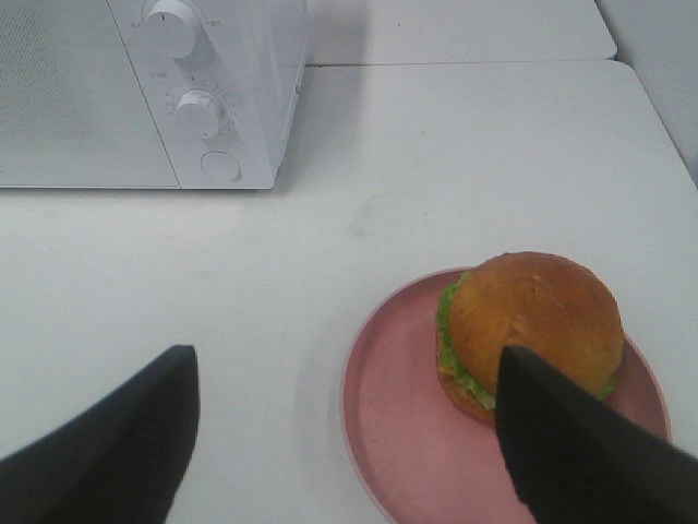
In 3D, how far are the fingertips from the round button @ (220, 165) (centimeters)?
Around 41.5 cm to the round button @ (220, 165).

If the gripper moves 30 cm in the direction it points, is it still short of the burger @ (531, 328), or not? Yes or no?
No.

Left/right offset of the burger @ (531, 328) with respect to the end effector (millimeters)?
About 110 mm to the right.

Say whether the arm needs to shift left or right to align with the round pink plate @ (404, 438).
Pretty sure it's right.

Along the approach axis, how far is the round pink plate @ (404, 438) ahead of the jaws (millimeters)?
About 195 mm along the axis.

